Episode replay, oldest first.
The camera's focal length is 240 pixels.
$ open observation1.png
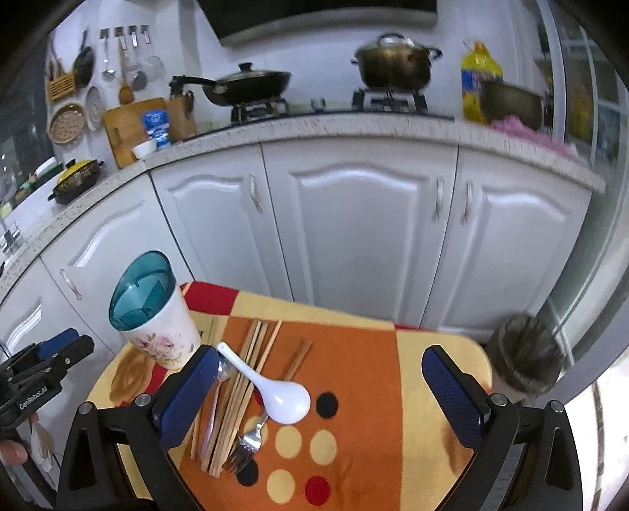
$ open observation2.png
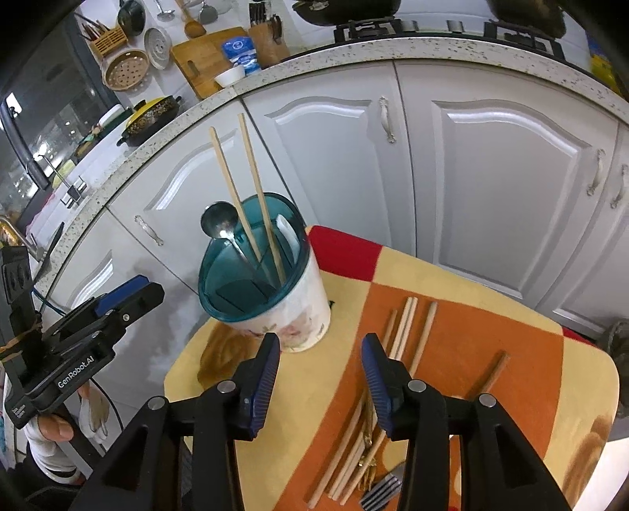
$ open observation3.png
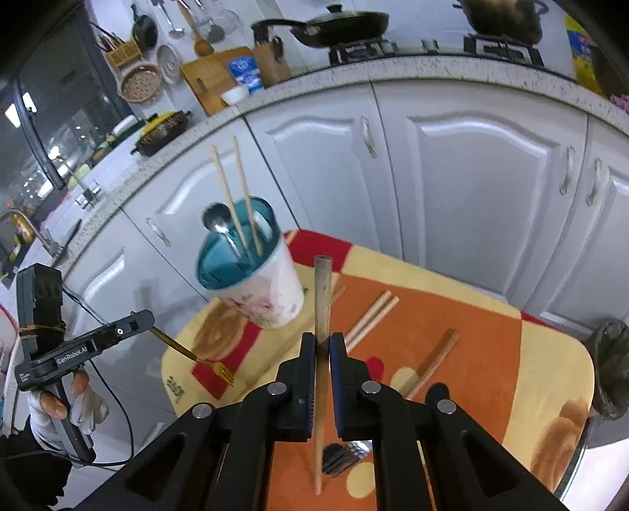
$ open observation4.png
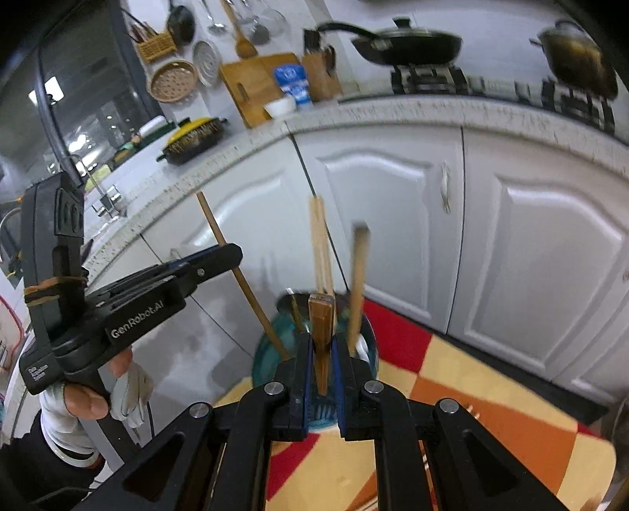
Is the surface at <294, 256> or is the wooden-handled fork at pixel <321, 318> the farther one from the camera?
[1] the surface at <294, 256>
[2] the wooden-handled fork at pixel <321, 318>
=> 1
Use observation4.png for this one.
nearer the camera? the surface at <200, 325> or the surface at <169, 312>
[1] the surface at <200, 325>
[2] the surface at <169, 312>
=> 2
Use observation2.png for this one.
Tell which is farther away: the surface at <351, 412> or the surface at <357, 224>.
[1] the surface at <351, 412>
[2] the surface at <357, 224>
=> 2
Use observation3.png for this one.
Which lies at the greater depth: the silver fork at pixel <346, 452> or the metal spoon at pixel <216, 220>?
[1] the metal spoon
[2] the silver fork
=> 1
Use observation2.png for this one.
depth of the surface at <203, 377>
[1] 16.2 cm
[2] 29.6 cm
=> 2
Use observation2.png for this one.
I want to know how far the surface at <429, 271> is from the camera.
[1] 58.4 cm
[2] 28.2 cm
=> 2
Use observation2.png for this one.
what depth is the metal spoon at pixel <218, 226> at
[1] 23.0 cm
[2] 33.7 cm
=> 1
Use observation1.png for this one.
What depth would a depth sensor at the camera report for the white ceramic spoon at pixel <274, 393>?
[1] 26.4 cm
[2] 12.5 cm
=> 1
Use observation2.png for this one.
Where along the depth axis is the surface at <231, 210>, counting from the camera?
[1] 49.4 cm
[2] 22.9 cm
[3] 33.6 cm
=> 2
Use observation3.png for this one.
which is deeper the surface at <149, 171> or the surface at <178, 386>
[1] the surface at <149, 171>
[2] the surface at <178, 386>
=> 1
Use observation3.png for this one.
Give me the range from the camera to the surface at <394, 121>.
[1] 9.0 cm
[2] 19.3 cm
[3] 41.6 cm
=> 3
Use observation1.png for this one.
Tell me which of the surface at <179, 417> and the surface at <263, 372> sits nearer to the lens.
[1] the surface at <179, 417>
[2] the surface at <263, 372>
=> 1
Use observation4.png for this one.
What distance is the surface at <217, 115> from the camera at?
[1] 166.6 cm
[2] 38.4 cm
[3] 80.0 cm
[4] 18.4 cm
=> 3
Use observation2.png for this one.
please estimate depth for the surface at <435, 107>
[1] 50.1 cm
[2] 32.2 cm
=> 2
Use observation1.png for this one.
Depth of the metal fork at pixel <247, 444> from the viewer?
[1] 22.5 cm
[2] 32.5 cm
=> 1
